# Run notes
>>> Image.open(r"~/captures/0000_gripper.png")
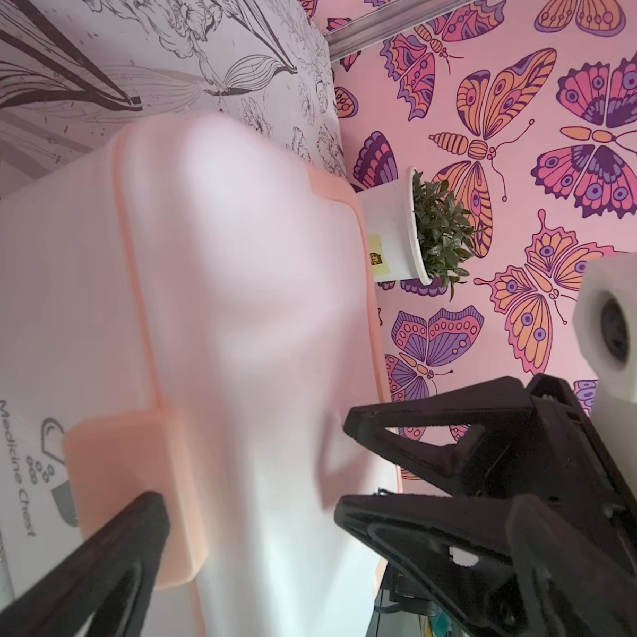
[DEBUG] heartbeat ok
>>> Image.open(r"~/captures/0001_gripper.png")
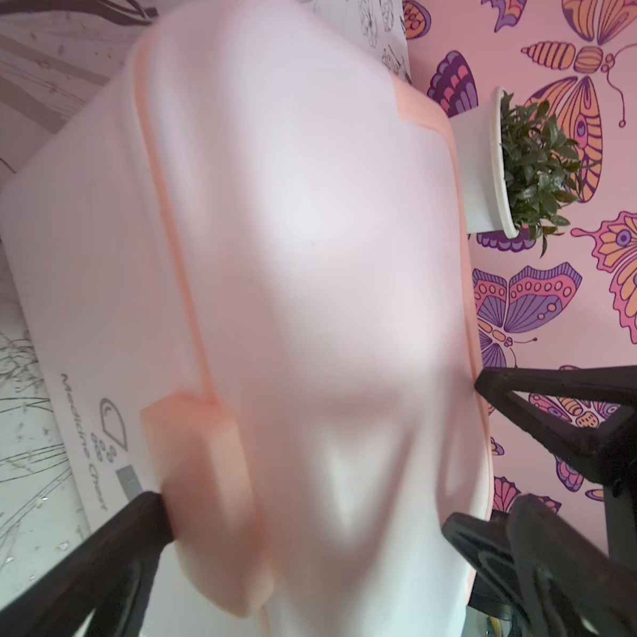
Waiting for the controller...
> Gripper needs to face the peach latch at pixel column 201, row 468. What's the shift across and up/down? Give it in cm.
Left by 3.2 centimeters; up by 2.1 centimeters
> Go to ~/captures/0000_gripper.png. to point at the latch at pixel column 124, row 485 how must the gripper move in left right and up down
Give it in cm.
Left by 5.8 centimeters; up by 0.6 centimeters
